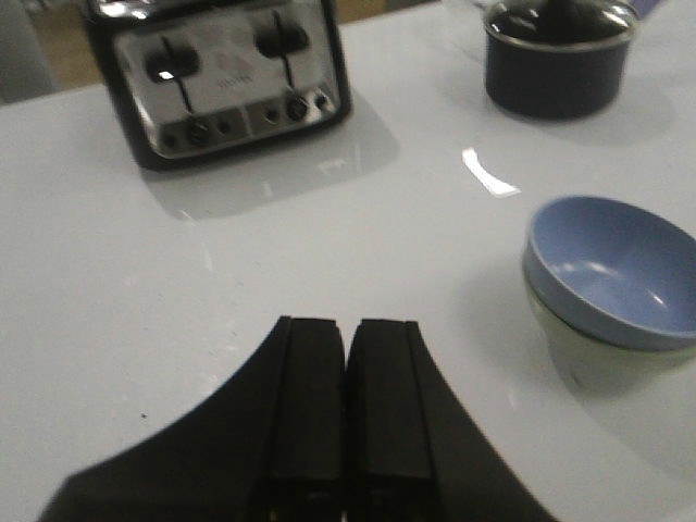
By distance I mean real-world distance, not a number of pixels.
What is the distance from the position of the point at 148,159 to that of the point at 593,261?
0.470m

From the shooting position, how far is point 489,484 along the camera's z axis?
0.070 m

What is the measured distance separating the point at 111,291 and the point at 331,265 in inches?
8.04

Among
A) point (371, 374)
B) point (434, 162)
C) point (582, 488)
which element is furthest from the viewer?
point (434, 162)

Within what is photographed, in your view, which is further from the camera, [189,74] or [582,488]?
[189,74]

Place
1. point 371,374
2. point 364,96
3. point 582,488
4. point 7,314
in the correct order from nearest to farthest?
point 371,374 → point 582,488 → point 7,314 → point 364,96

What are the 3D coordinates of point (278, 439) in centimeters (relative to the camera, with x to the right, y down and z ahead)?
(-1.0, 3.0, 7.9)

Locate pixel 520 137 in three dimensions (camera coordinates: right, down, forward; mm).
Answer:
(199, -115, 620)

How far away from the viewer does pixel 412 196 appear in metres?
0.558

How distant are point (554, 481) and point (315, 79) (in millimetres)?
464

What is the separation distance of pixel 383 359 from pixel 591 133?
0.593m

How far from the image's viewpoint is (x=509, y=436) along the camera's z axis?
0.356m

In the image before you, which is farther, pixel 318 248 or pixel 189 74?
pixel 189 74

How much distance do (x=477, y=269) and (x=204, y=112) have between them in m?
0.342

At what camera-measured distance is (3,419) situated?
1.324 feet

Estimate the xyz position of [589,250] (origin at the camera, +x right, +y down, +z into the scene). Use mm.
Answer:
(191, 11, 426)

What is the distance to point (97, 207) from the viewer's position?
1.964 feet

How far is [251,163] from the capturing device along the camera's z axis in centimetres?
63.2

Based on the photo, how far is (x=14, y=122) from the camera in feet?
2.530

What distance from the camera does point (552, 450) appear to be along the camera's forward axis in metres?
0.347

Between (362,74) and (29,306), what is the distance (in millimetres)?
519

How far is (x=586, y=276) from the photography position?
422mm

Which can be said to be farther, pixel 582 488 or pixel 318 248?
pixel 318 248
